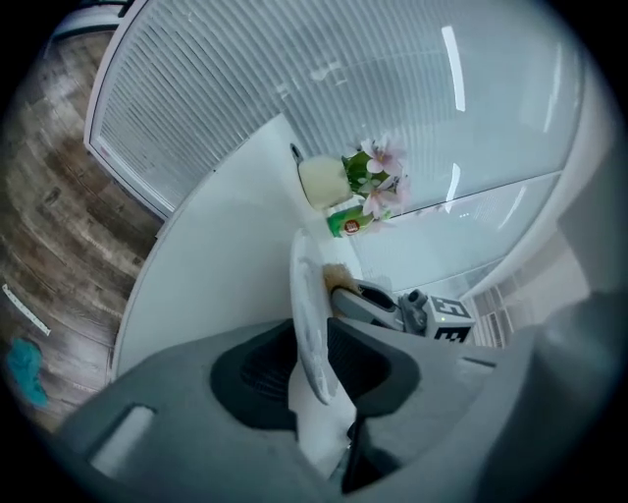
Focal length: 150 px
How far into the scene is the point at (x=282, y=123), counting from the camera?
A. 233 mm
B. 65 mm
C. 123 mm
D. 34 mm
Answer: A. 233 mm
Determine whether the point at (x=444, y=209) is positioned farther from the camera than the point at (x=415, y=174).
A. No
B. Yes
Answer: B. Yes
distance from camera to the point at (x=268, y=172)?
A. 71 mm
B. 151 mm
Answer: B. 151 mm
Check whether the point at (x=269, y=116) lies at a greater depth than the point at (x=325, y=167).
A. Yes
B. No
Answer: A. Yes
how far away is the point at (x=318, y=124) from the camera in this shot
A. 207 mm
B. 321 mm
Answer: B. 321 mm
What's the distance between the point at (x=325, y=167) and the point at (x=415, y=174)?
A. 405 mm
B. 199 mm
Answer: A. 405 mm
If you stretched a string from the point at (x=268, y=172) straight to the point at (x=318, y=124), how long would it be?
A. 2827 mm
B. 1342 mm
C. 637 mm
D. 302 mm
Answer: D. 302 mm
